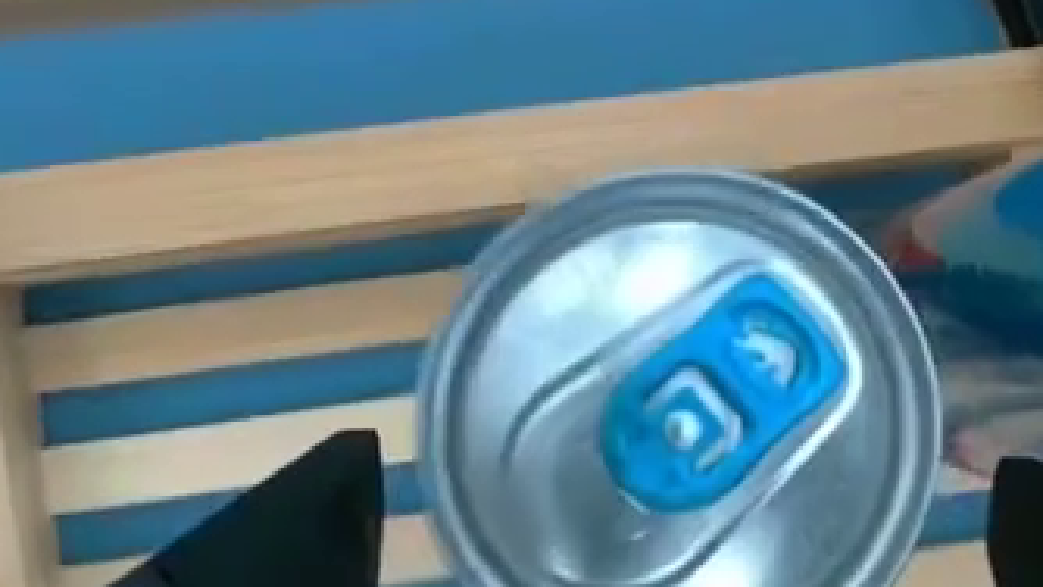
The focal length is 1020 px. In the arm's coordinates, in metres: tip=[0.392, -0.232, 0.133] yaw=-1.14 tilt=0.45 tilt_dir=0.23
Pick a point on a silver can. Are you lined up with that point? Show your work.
Silver can: pixel (679, 391)
Where the gripper would land: (706, 504)
Offset right in the picture ~ -0.004 m
Offset up in the picture ~ 0.012 m
Picture right, in the arm's axes = (cos(yaw), sin(yaw)) = (cos(-1.14), sin(-1.14)) = (0.418, -0.909)
Picture up, in the arm's axes = (-sin(yaw), cos(yaw)) = (0.909, 0.418)
Move = offset right * picture right + offset up * picture up = -0.004 * (0.418, -0.909) + 0.012 * (0.909, 0.418) = (0.009, 0.009) m
Target = tip + move = (0.392, -0.232) + (0.009, 0.009) = (0.401, -0.223) m
Length of the move = sqrt(0.009**2 + 0.009**2) = 0.013 m
Lined up (within 0.02 m)? 0.013 < 0.02, so yes
